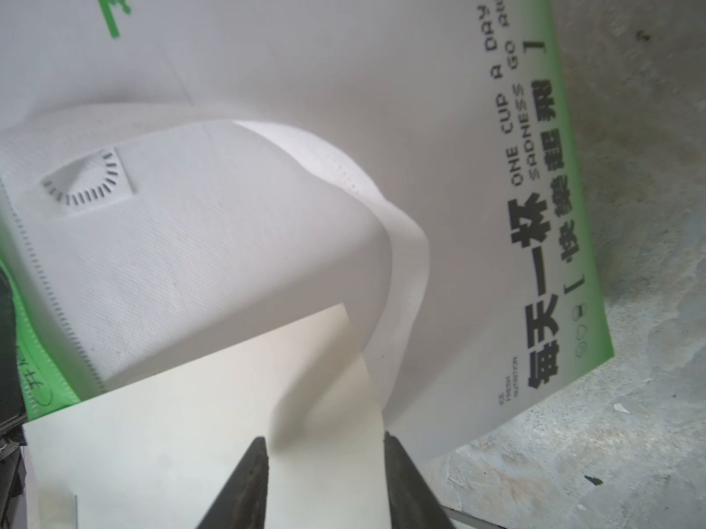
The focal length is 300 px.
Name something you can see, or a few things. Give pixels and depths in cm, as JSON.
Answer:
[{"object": "receipt", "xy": [197, 421], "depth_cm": 10.4}]

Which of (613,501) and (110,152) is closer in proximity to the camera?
(110,152)

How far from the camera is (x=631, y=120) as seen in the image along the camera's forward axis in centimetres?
18.4

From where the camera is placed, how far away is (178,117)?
0.093 meters

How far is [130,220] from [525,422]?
0.296 metres

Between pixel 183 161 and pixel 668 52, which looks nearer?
pixel 183 161

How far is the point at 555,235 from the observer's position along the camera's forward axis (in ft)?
0.478

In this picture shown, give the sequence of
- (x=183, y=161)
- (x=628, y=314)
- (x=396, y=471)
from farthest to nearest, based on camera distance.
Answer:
1. (x=628, y=314)
2. (x=183, y=161)
3. (x=396, y=471)

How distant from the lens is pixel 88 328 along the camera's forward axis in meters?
0.095

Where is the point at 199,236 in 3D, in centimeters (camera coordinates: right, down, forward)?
(-5.3, -0.9, 9.8)

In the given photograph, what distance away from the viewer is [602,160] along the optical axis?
7.73 inches

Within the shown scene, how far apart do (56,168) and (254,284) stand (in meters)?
0.071

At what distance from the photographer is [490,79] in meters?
0.126

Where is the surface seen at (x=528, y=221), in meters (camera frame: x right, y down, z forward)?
(0.076, -0.017, 0.140)

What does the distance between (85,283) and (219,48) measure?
8.6 centimetres

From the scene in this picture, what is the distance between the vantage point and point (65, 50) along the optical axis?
0.088 meters

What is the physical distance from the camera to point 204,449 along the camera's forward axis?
10.5 cm
